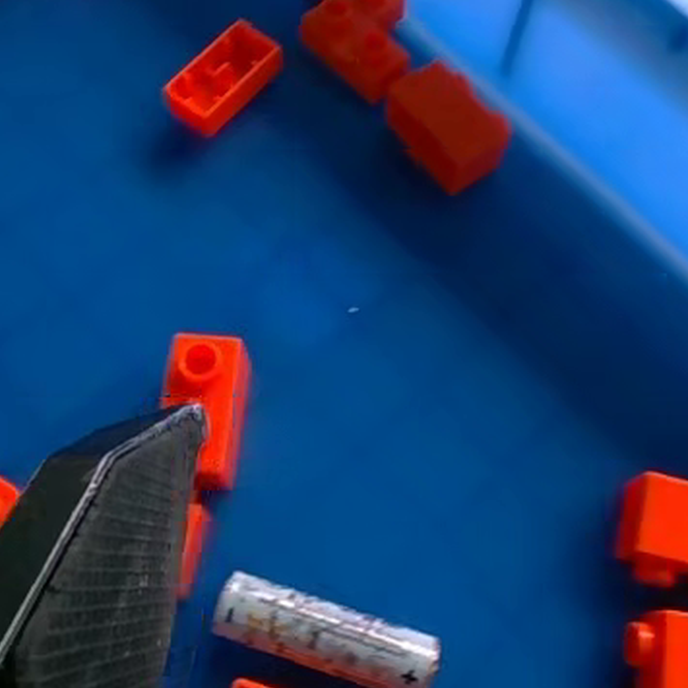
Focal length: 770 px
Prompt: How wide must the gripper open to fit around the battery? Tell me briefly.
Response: 1.3 cm

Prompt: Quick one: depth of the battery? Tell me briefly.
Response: Estimated at 14.7 cm.

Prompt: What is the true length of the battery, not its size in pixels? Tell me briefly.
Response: 4.4 cm, roughly.

